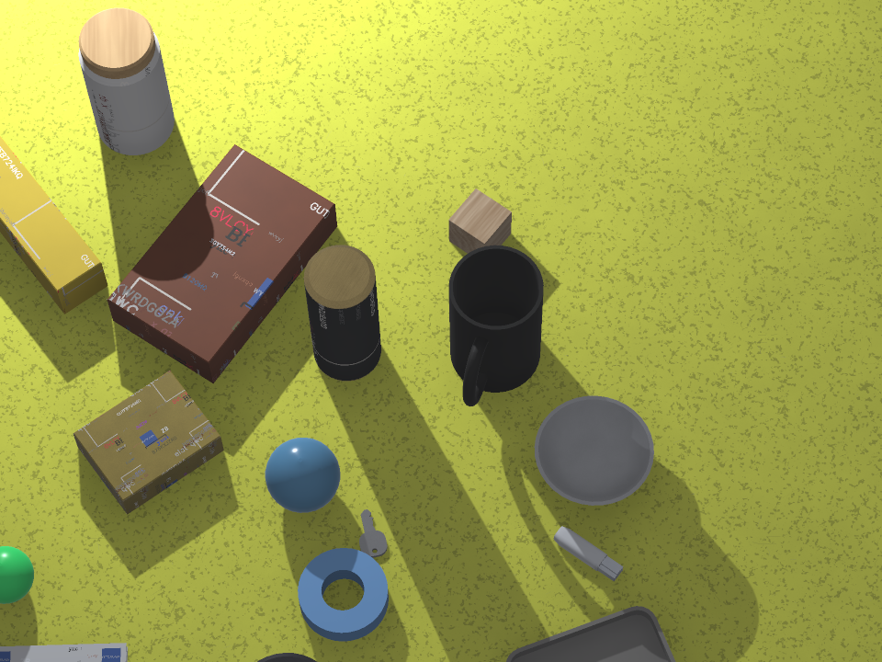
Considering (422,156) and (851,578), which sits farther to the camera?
(422,156)

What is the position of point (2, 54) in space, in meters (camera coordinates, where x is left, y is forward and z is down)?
(0.366, 2.123, -0.231)

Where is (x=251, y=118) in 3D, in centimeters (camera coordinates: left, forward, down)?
(15.6, 209.3, -17.5)

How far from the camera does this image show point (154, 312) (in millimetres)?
1972

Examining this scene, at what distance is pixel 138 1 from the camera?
214.5 centimetres

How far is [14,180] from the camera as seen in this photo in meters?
2.02

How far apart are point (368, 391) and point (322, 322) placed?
0.10 m

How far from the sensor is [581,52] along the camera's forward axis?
6.943ft

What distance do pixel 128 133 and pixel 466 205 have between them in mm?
279

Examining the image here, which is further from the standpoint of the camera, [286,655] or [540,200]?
[540,200]

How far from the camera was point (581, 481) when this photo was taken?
1.94m

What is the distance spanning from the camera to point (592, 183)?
2.06 m

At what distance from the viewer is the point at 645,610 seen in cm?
188.5

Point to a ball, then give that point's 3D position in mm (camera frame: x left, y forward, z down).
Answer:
[302,474], at (103, 1892, 107)

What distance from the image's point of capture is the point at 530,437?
196.3 centimetres

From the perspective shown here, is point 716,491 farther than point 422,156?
No

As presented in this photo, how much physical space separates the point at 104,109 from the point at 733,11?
534mm

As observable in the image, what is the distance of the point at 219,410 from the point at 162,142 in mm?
242
